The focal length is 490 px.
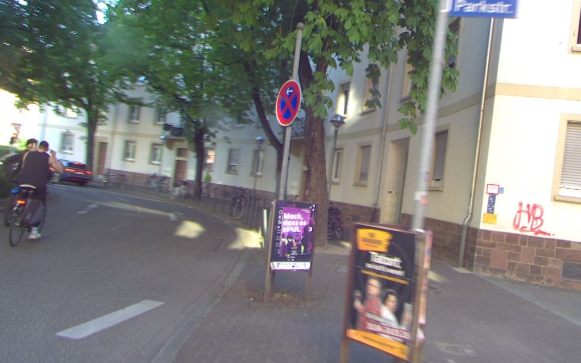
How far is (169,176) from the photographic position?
38.9 m

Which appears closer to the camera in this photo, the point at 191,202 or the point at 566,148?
the point at 566,148

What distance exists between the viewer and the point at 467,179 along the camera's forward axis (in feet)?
37.5

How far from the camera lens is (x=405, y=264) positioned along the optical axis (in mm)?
3324

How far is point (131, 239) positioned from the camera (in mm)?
10699

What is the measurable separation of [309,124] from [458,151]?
384 cm

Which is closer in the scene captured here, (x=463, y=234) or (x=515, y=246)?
(x=515, y=246)

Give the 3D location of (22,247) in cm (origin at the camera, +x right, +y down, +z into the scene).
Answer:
(-434, 103, 840)

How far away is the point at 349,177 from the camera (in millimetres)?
21638

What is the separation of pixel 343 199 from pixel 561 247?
41.6 feet

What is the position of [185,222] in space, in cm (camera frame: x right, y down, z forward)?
(-333, 127, 1610)

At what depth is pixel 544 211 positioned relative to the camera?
9835 mm

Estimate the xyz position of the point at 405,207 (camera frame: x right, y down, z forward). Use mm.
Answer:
(3787, 840, 15813)

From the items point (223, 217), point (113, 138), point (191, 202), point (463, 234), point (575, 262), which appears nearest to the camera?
point (575, 262)

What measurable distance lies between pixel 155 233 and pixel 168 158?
1093 inches

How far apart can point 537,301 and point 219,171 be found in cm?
2881

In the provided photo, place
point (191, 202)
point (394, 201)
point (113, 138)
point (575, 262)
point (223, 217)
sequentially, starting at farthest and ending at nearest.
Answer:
point (113, 138), point (191, 202), point (223, 217), point (394, 201), point (575, 262)

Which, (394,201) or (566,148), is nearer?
(566,148)

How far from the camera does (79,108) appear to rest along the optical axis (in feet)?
145

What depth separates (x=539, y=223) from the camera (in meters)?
9.85

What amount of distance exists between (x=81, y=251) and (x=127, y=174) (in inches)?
1355

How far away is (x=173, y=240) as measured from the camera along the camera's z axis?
11333 millimetres

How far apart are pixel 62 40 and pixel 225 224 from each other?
8117 mm
